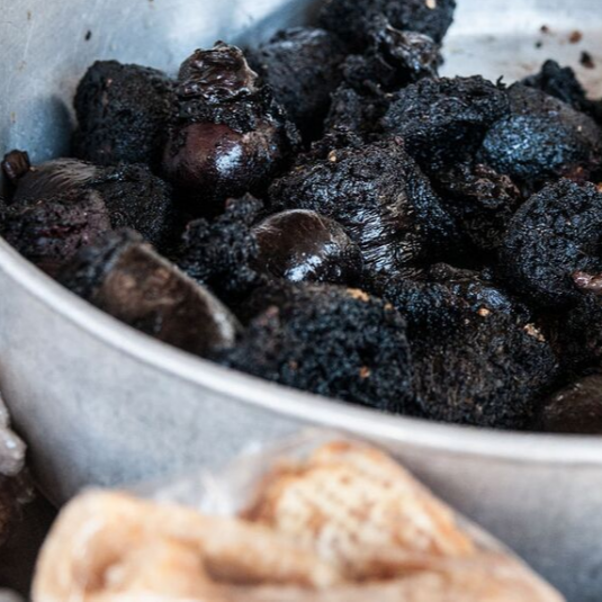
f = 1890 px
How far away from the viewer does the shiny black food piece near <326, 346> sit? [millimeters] Looks like 644 mm.
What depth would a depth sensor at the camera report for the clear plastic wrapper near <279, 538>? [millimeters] 553 mm or so.
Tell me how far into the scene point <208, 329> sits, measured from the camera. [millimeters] About 634 mm from the camera.
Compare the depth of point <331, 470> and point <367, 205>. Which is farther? Point <367, 205> is the farther one.
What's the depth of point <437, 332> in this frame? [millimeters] I'd estimate 731 mm.
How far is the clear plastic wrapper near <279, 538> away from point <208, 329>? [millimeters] It's about 105 mm.
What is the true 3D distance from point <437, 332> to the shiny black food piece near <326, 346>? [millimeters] Roughly 93 mm in a straight line.
